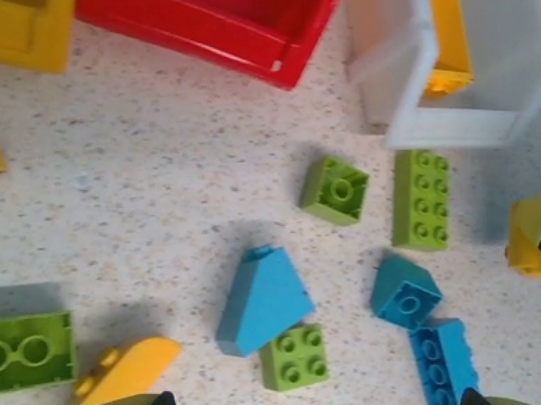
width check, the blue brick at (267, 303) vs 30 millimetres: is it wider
yes
